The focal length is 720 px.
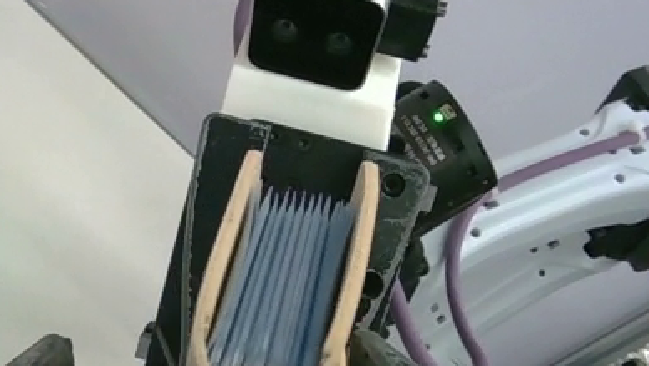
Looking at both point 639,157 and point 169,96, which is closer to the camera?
point 639,157

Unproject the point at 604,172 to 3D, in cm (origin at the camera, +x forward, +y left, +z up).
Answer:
(42.9, -15.3, 0.4)

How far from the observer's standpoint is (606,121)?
0.451 metres

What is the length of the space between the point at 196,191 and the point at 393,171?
6.0 cm

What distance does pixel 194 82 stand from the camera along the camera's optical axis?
0.937 meters

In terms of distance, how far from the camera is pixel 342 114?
0.248 meters

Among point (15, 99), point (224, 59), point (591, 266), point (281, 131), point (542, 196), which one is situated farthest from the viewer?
point (224, 59)

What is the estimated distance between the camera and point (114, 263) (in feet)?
2.228

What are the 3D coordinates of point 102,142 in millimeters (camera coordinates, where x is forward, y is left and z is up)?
(784, 247, 45)

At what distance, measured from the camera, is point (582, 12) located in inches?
31.56

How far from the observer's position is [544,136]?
857 mm

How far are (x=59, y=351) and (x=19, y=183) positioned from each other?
591 mm

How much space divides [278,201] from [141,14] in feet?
2.695

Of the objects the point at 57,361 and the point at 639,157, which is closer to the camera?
the point at 57,361

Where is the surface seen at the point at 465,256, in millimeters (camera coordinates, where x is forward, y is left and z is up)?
(403, -74, -40)

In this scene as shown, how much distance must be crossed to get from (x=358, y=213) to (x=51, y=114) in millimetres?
680

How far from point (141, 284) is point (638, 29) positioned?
1.840 feet

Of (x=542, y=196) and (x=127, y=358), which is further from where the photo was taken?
(x=127, y=358)

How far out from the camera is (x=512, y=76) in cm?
84.1

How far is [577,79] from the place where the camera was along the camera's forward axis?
32.57 inches

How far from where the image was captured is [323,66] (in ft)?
0.801

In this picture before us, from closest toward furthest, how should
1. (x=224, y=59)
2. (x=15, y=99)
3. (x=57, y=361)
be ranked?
(x=57, y=361) < (x=15, y=99) < (x=224, y=59)

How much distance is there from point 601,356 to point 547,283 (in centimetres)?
45.2
